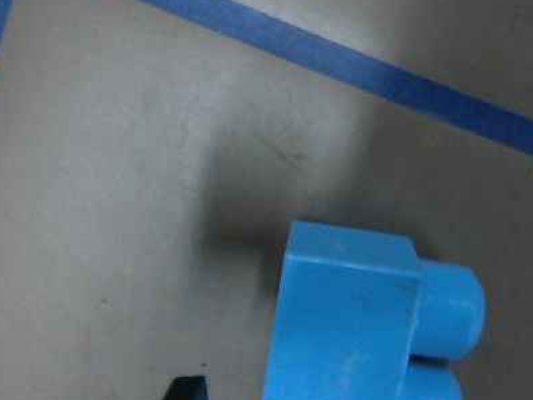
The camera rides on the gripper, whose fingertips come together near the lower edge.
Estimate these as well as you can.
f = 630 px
Question: Where's the brick at (351, 361) relative to you, gripper frame, all three ways, in cm?
Answer: 1.3 cm to the left, 0.2 cm up, 0.9 cm forward.

